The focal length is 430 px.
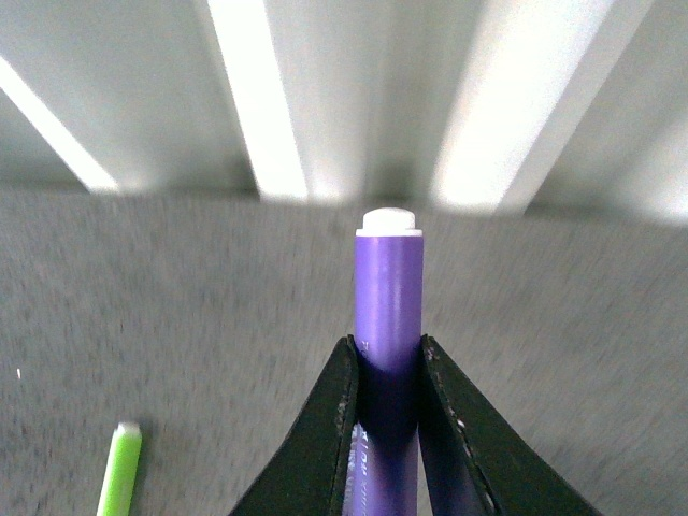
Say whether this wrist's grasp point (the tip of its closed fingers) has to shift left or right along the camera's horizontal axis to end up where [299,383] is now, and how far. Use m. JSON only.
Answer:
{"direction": "left", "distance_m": 0.035}

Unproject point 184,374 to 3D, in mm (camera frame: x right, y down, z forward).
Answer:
(-95, 66, 255)

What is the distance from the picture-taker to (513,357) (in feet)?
0.85

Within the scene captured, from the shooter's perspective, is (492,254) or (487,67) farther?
(492,254)

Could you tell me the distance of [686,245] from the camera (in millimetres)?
297

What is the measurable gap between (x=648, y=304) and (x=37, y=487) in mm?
375

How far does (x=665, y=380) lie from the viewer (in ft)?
0.82

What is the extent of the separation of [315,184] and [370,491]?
0.834ft

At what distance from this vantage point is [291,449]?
66 millimetres

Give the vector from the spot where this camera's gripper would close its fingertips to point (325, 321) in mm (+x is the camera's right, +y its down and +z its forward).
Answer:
(-21, 15, 169)

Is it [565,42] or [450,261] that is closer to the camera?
[565,42]

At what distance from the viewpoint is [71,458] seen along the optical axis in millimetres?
233

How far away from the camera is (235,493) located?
0.734 feet

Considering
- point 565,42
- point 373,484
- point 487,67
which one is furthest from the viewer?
point 487,67

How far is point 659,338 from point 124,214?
1.214ft

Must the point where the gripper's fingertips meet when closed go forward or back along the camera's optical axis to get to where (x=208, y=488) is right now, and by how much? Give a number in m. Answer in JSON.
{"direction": "forward", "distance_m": 0.124}

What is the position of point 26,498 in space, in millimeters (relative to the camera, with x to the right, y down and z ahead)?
(-167, 123, 224)

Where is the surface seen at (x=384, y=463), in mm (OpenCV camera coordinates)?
(8, 42, 89)

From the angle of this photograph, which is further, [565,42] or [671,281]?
[671,281]

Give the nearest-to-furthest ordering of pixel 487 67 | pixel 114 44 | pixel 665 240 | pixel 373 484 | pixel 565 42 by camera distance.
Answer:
pixel 373 484
pixel 565 42
pixel 487 67
pixel 114 44
pixel 665 240

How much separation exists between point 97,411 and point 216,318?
8.4cm

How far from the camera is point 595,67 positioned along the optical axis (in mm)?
229

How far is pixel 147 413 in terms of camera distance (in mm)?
244

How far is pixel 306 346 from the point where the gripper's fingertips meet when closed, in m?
0.17

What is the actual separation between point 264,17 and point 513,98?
144 mm

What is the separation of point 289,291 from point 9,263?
0.20 meters

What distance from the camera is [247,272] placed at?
288mm
